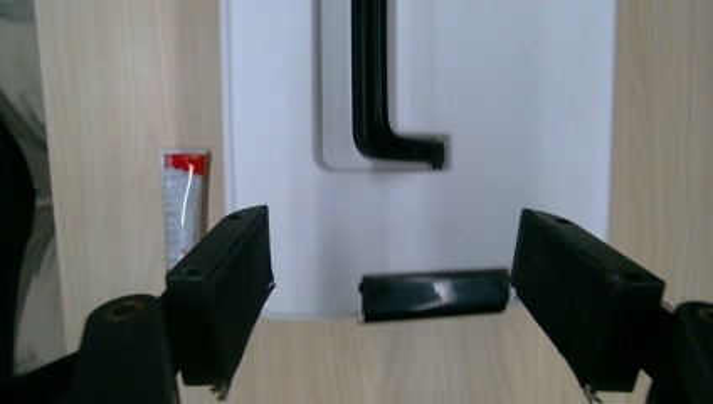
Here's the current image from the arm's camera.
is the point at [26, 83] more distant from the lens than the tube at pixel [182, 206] Yes
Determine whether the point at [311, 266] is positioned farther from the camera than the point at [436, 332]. No
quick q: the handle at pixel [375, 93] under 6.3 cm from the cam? No
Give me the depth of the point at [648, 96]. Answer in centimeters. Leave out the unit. 33.8
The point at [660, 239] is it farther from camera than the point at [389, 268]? Yes
